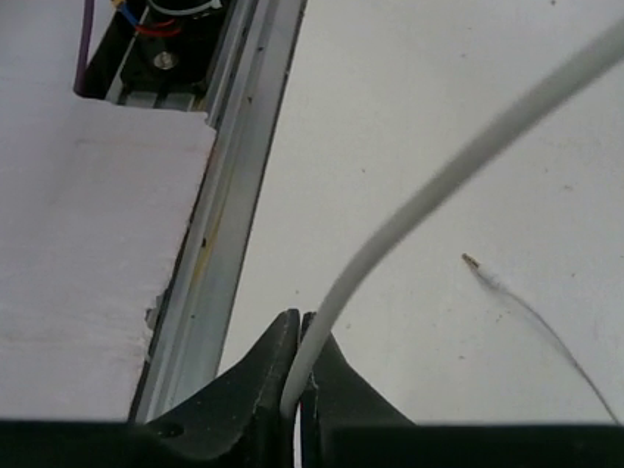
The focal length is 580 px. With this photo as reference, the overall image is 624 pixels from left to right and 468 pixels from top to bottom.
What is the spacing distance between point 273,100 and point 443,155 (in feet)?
0.46

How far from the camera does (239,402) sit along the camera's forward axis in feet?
0.28

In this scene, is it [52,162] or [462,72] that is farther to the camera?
[462,72]

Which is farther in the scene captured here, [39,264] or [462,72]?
[462,72]

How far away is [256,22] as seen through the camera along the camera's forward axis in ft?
1.67

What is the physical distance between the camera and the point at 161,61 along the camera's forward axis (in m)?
0.46

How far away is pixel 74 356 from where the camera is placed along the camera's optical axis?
33.2 centimetres

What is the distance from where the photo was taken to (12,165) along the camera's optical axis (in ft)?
1.38

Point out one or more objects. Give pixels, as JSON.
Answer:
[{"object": "white cable", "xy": [515, 122]}]

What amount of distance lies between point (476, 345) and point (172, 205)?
0.704ft

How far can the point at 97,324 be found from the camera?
0.34 m

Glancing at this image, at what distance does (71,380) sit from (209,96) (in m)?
0.24

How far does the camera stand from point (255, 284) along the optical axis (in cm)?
35.3

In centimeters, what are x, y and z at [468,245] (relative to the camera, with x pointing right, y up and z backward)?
(9.8, -0.7, -35.9)

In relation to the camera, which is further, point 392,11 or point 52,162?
point 392,11

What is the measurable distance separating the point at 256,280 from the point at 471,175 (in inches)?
6.23

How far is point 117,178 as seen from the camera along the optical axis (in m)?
0.41

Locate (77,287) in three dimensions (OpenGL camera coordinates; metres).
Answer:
(-0.145, -0.034, -0.358)
